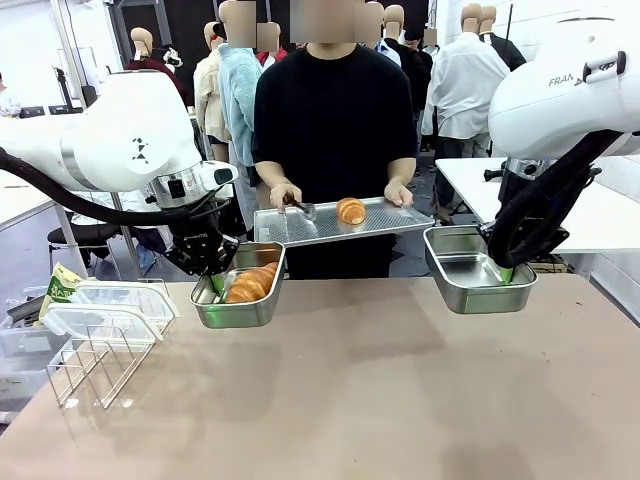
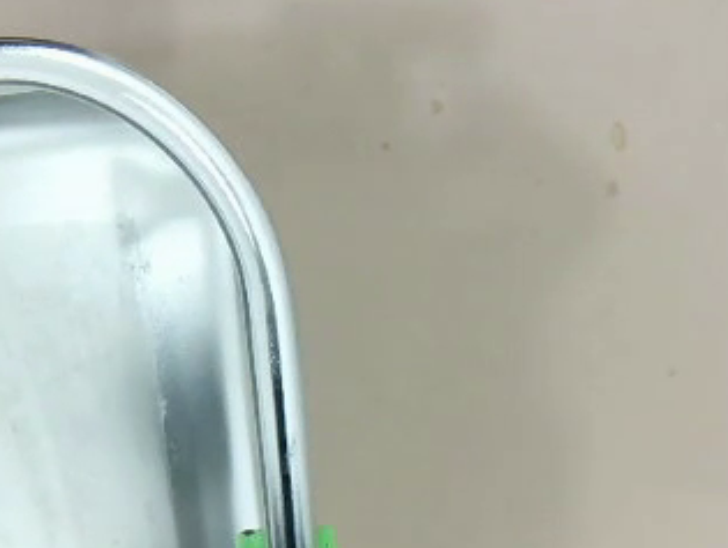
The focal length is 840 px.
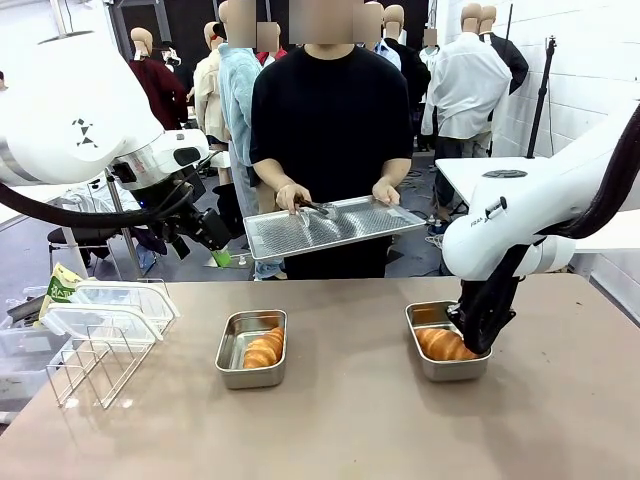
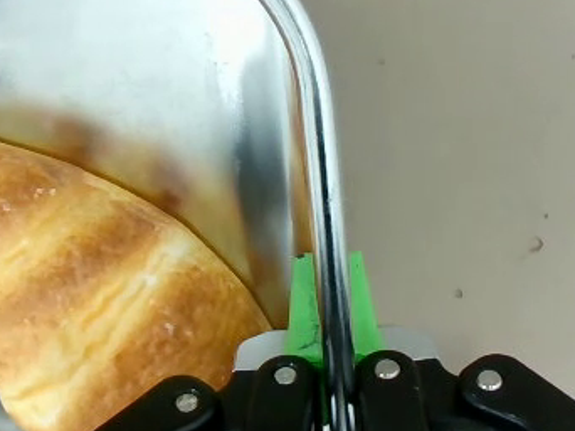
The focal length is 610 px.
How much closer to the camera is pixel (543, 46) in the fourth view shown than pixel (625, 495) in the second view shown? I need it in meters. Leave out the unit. 0.246
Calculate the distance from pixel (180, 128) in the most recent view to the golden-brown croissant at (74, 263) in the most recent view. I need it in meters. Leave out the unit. 0.039
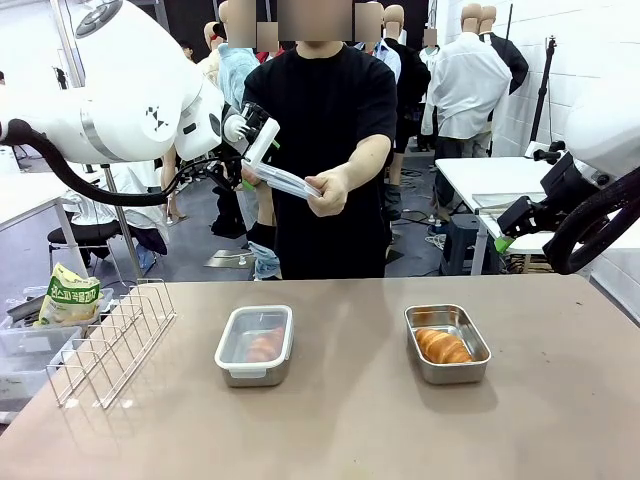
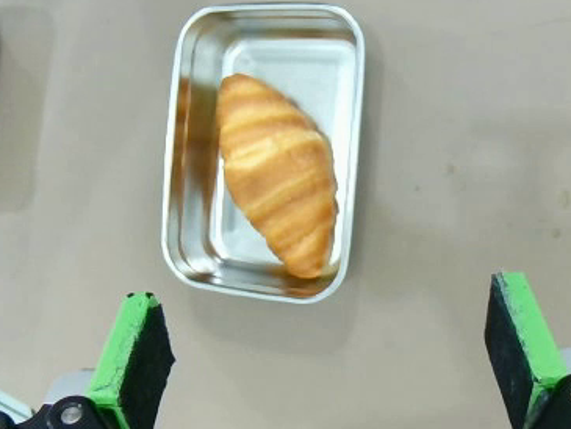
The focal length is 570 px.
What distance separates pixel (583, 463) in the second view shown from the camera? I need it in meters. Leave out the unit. 0.372
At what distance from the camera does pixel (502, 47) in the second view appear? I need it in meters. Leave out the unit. 0.333
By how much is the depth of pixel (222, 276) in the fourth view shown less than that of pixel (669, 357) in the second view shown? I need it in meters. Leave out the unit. 0.219
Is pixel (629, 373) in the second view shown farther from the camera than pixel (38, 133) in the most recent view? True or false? False.
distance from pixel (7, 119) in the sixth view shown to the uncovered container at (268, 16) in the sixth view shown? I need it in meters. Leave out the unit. 0.285
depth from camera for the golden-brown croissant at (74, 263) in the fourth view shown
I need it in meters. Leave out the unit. 0.128
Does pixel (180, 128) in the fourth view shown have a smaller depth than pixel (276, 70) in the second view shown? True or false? True.
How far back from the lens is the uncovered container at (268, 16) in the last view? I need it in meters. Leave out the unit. 0.360
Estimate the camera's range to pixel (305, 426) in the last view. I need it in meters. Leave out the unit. 0.407
